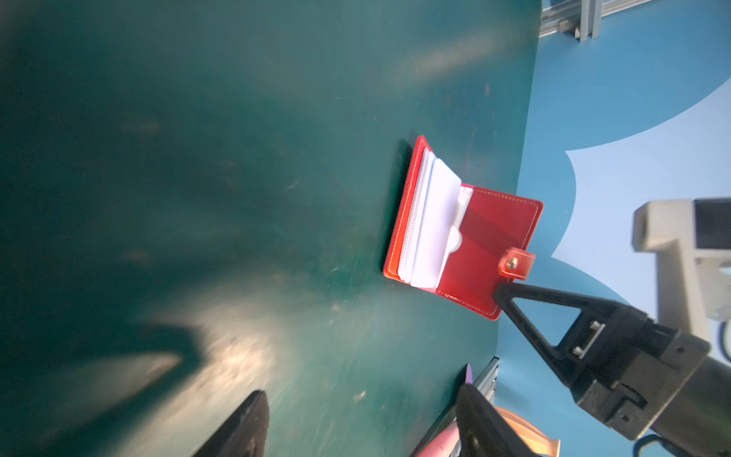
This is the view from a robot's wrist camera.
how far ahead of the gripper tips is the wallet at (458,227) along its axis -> About 0.150 meters.
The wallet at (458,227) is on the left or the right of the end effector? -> Right.
